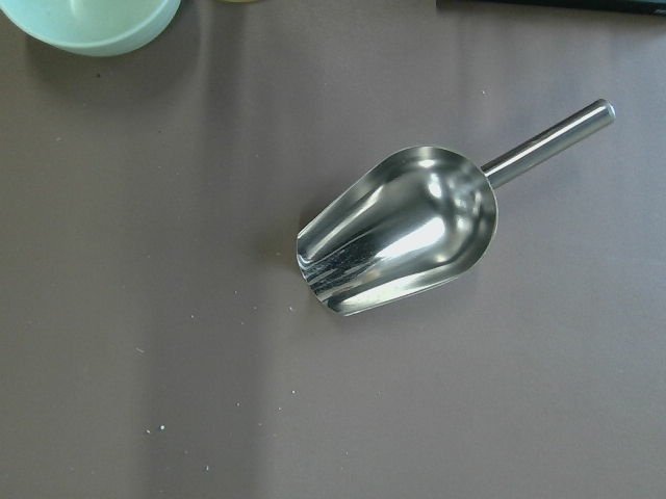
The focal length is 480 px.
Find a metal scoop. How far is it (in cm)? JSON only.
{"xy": [412, 226], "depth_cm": 34.8}
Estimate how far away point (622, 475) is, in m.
0.367
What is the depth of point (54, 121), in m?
0.373
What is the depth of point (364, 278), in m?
0.354
